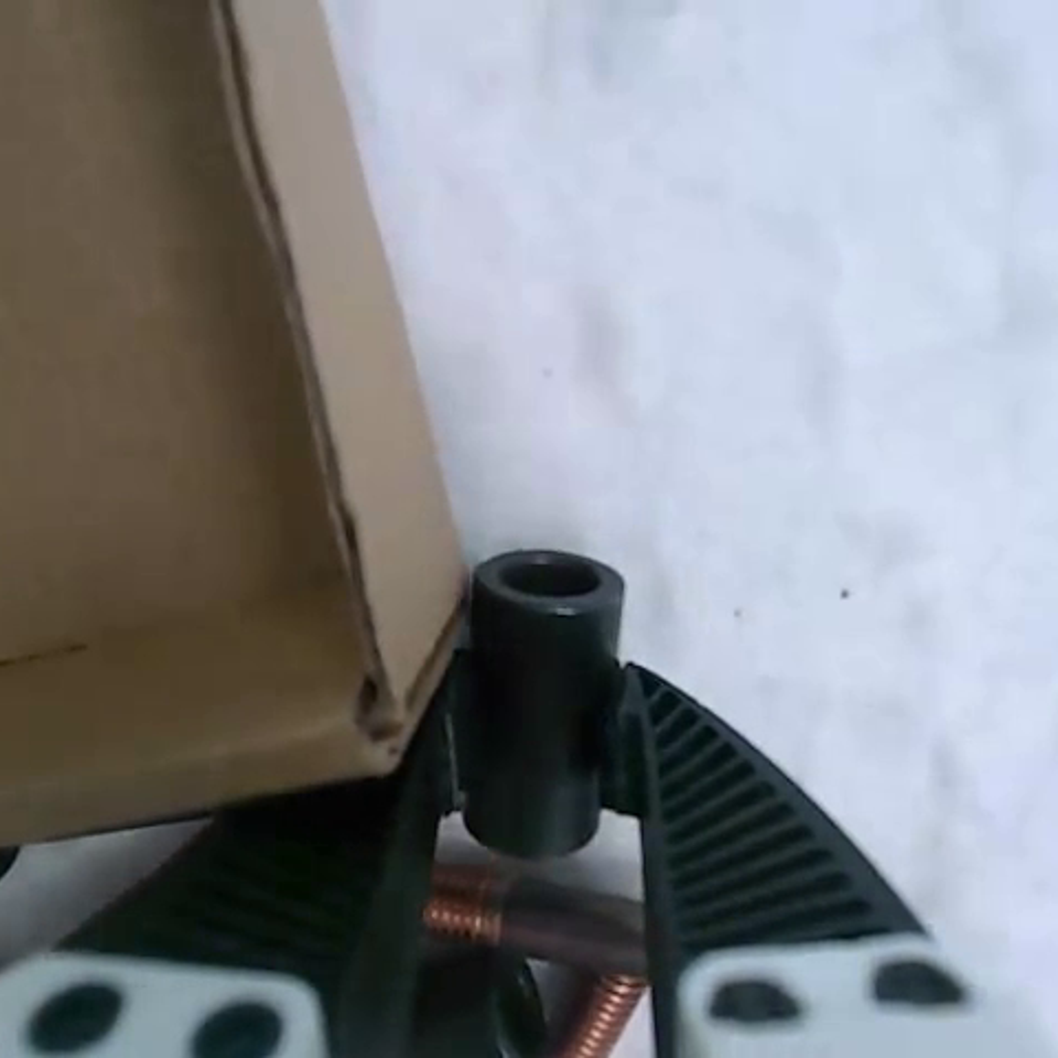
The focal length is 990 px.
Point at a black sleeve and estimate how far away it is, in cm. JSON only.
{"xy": [541, 695], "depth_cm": 11.4}
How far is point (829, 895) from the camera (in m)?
0.09
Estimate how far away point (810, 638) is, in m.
0.13
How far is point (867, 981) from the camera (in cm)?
7.5
